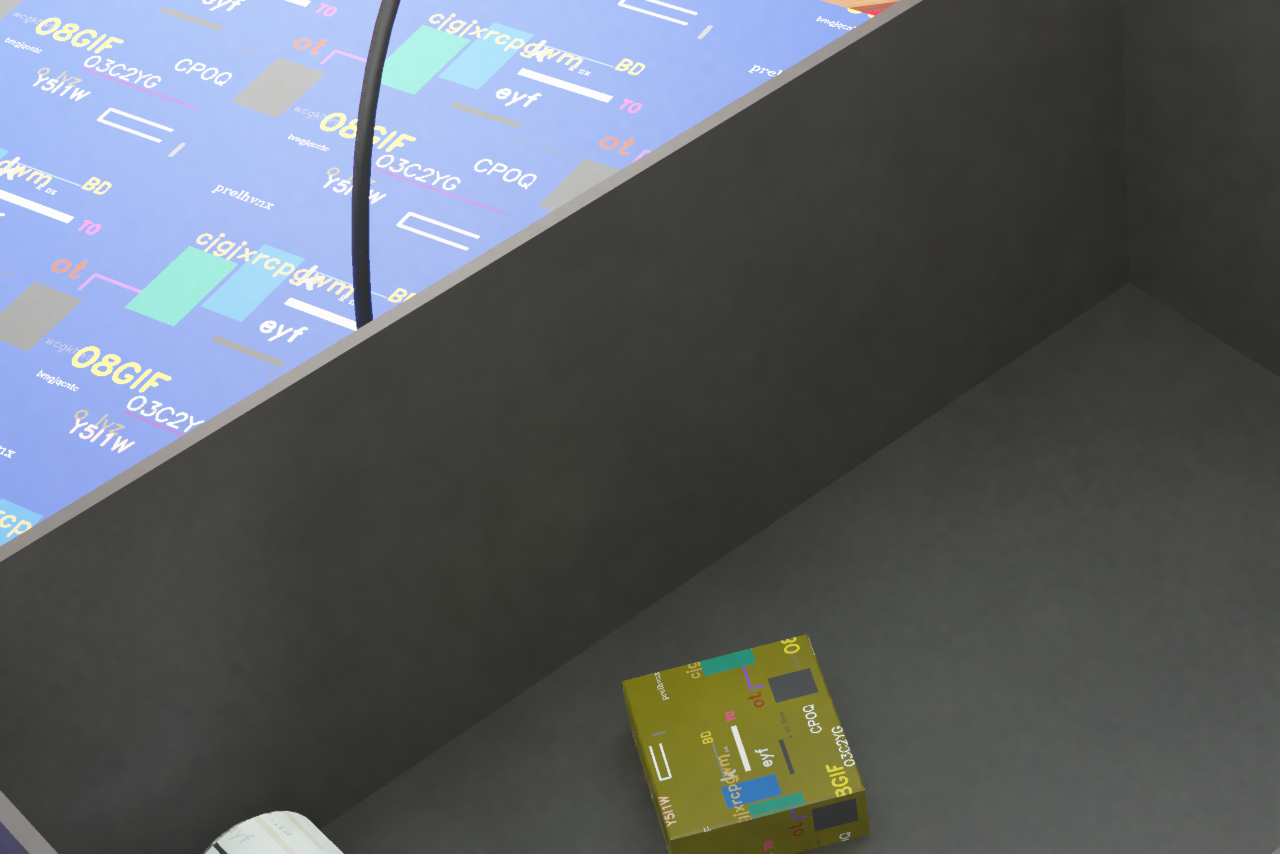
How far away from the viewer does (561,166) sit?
5.223 feet

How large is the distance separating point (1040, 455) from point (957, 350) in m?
0.059

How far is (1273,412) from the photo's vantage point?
140.5 cm

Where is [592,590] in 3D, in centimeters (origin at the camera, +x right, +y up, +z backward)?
(-1.9, -6.7, -133.8)

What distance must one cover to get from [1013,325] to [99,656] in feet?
1.511

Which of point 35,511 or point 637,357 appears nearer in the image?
point 637,357

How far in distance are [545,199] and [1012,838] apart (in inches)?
17.99

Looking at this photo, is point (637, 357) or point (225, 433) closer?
point (225, 433)

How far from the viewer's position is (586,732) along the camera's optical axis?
132.2 centimetres

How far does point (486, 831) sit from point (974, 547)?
9.50 inches

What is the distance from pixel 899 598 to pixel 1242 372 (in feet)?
0.640

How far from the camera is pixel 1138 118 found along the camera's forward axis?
140.4cm

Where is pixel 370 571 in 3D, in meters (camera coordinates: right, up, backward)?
(-0.102, -0.055, -1.245)

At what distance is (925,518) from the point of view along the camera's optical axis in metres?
1.385

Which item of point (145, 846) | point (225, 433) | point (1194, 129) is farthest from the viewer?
point (1194, 129)

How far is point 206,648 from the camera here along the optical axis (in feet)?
3.964

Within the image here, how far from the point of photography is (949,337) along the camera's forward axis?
1.409 m

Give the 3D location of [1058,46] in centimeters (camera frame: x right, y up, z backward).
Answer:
(17.3, 15.8, -135.7)

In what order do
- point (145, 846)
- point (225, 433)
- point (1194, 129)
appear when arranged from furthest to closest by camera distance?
point (1194, 129) > point (145, 846) > point (225, 433)

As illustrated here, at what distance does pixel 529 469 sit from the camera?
1.275m

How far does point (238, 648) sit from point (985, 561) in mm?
328

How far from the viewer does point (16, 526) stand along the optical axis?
4.775 feet
